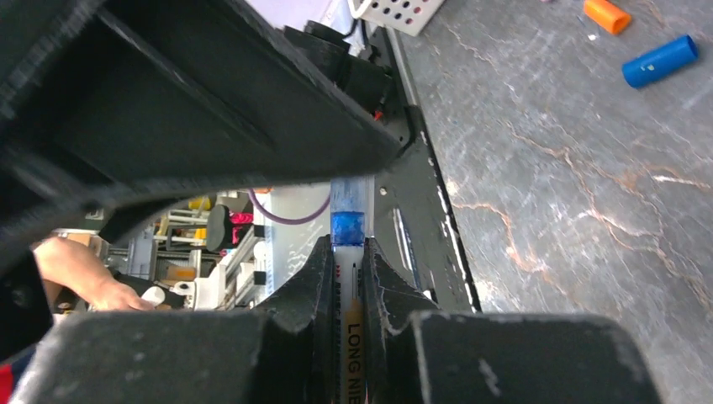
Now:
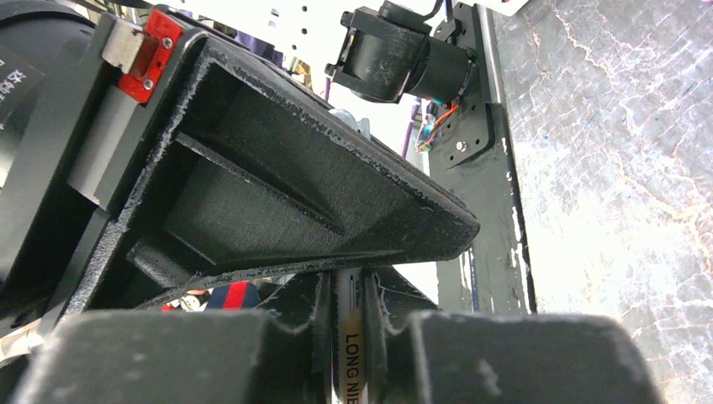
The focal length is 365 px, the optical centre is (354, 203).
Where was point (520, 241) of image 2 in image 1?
[447, 213]
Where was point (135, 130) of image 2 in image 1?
out of view
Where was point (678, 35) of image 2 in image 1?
[532, 28]
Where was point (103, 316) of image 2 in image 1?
on the gripper
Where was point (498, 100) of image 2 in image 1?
[413, 103]
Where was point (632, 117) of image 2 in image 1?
[514, 91]
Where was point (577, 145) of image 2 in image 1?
[479, 121]
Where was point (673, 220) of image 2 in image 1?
[554, 158]
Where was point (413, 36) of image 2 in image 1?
[336, 48]
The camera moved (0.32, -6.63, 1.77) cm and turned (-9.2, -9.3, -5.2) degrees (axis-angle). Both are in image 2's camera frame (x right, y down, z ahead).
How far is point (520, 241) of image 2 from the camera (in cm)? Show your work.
Same point in image 1: (447, 213)
Lens distortion: small
Without the rotation = (447, 213) rotated by (9.2, 9.3, 5.2) degrees = (516, 165)
Parallax in y = 165 - 241 = -76 px
Pixels from centre = 165 - 203 = -38 px
Depth = (focal length * move down - pixels from centre * move ahead) / parallax = (365 * (-6.63) - (-38) * 1.77) / (-76) = (-2419.95 - (-67.26)) / (-76) = -2352.69 / (-76) = 31.0 cm
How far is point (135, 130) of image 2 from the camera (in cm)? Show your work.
Same point in image 1: out of view, so can't triangulate
Estimated depth ~ 8.1 cm
